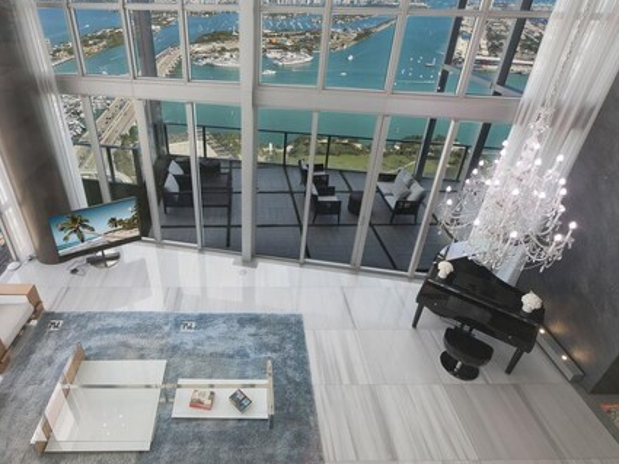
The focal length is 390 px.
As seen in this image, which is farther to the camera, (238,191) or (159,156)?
(238,191)

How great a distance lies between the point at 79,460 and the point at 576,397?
16.3 ft

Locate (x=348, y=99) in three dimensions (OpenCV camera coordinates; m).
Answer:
(0.43, -1.61, 4.69)

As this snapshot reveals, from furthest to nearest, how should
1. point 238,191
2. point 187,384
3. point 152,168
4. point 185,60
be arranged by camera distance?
point 238,191
point 152,168
point 185,60
point 187,384

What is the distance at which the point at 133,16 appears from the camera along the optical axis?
14.4 feet

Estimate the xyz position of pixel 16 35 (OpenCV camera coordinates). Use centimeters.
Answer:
(-363, -244, 411)

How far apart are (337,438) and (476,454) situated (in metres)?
1.25

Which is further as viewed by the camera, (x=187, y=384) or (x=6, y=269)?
(x=6, y=269)

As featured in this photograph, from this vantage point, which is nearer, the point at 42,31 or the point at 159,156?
the point at 42,31

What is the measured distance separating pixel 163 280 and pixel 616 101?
559cm

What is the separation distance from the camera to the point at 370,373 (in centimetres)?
450

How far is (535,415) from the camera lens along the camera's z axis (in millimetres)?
4395

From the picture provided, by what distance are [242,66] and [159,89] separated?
1223mm

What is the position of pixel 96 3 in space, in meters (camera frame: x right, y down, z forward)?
(-2.64, -2.84, 4.26)

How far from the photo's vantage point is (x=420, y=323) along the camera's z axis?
5249 mm

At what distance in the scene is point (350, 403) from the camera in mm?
4159

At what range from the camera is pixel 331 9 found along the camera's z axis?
13.7 ft

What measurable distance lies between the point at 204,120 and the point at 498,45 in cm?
362

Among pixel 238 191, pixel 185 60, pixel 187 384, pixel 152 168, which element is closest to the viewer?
pixel 187 384

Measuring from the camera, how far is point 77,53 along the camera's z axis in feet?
15.0

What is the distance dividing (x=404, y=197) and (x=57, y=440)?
19.1ft

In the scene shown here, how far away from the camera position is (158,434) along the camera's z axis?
3560mm

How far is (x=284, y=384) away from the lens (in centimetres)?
420
